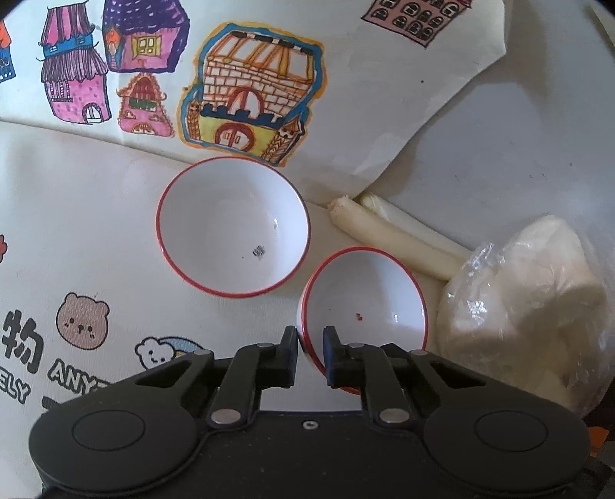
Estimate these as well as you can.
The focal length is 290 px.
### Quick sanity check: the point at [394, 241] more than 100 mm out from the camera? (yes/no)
yes

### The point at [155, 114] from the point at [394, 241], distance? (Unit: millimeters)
201

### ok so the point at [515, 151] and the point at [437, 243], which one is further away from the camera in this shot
point at [437, 243]

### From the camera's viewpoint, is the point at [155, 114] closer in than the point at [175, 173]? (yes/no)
yes

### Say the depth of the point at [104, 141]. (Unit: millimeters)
175

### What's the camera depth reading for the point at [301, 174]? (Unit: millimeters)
199

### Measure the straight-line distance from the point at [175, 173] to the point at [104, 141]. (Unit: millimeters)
78

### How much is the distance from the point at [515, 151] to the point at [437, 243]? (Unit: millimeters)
106

